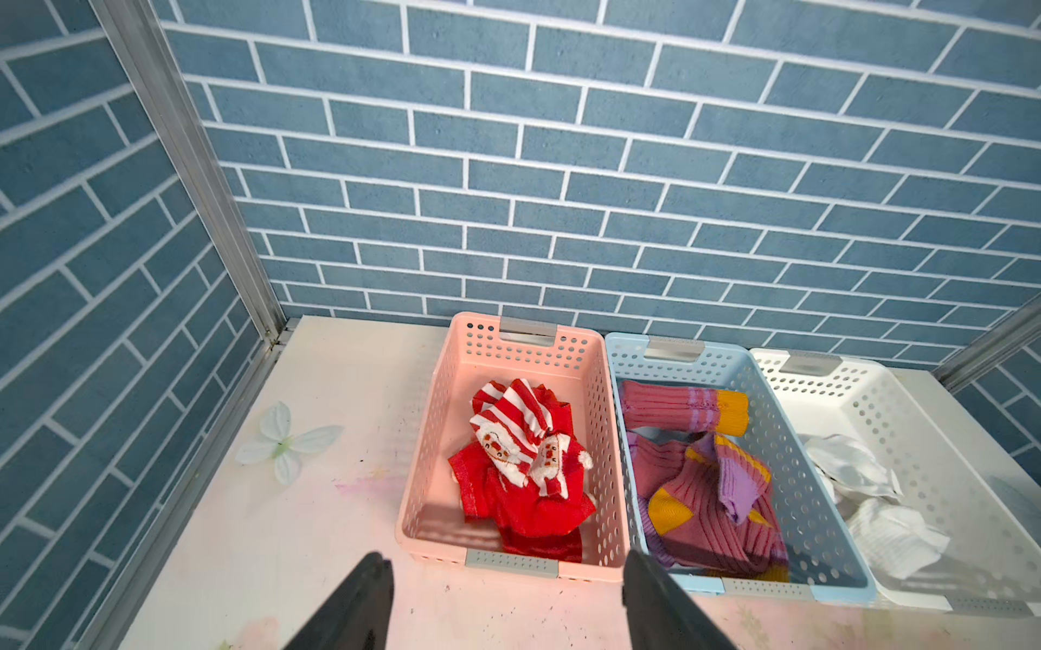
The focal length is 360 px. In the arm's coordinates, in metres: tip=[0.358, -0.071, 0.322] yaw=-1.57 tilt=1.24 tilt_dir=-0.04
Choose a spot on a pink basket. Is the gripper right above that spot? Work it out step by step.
Pink basket: pixel (524, 348)
Going straight down, the gripper lands: below the image
Gap right in the image ≈ 0.056 m
Gap up in the image ≈ 0.337 m
Image right, in the arm's axes = (cos(yaw), sin(yaw)) = (cos(-1.57), sin(-1.57)) = (0.001, -1.000)
Image up, in the arm's axes = (-sin(yaw), cos(yaw)) = (1.000, 0.001)
Move = gap right × image right + gap up × image up = 0.056 × (0.001, -1.000) + 0.337 × (1.000, 0.001) = (0.337, -0.056) m
Goal = tip + move = (0.358, -0.071) + (0.337, -0.056) = (0.695, -0.127) m
Length of the move = √(0.337² + (-0.056)²) = 0.342 m
Lined up (within 0.02 m)? 0.342 ≥ 0.02, so no
